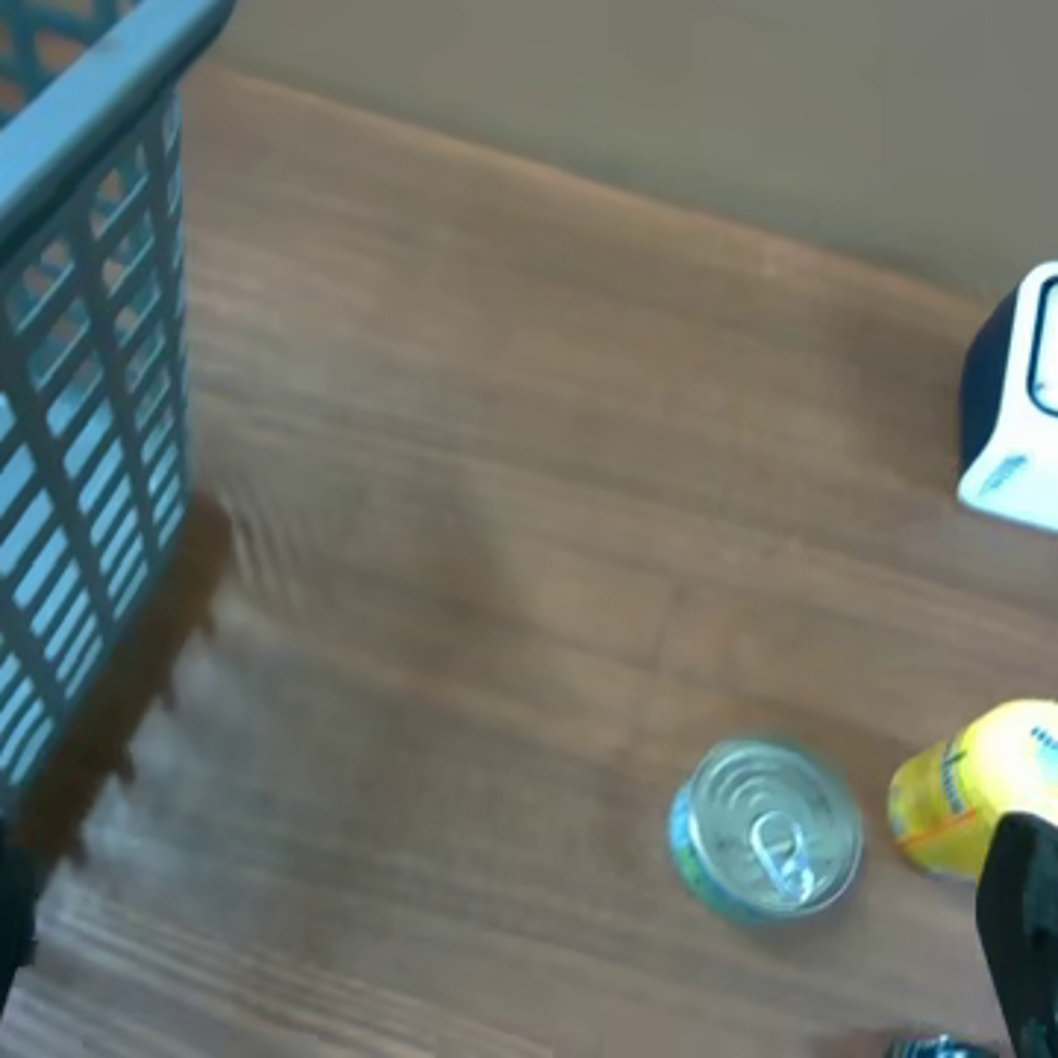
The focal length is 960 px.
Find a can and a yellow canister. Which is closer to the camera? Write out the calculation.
Can: at (762, 818), depth ≈ 40.0 cm
Yellow canister: at (1030, 762), depth ≈ 36.1 cm
Compare the depths: 36.1 < 40.0
Closer: yellow canister
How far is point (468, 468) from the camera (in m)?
0.51
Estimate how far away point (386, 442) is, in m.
0.51
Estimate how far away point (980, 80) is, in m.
0.53
